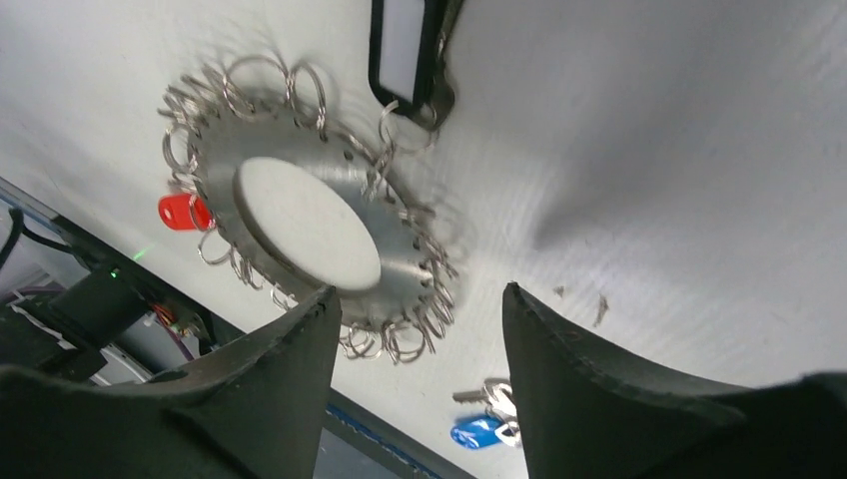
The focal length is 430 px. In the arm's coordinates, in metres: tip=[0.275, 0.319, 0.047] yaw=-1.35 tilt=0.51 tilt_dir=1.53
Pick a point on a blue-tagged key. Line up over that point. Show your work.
Blue-tagged key: pixel (471, 433)
Going straight down, the gripper lands at: (450, 238)
Gap right in the image ≈ 0.024 m
Gap up in the image ≈ -0.154 m
Image right, in the arm's axes = (cos(yaw), sin(yaw)) = (cos(-1.35), sin(-1.35)) = (0.219, -0.976)
Image up, in the arm's axes = (-sin(yaw), cos(yaw)) = (0.976, 0.219)
Move = gap right · image right + gap up · image up = 0.024 · (0.219, -0.976) + (-0.154) · (0.976, 0.219) = (-0.145, -0.057) m
Goal = tip + move = (0.275, 0.319) + (-0.145, -0.057) = (0.130, 0.262) m
Distance to move = √((-0.145)² + (-0.057)²) = 0.156 m
Lined up before moving (within 0.02 m)? 0.156 ≥ 0.02, so no
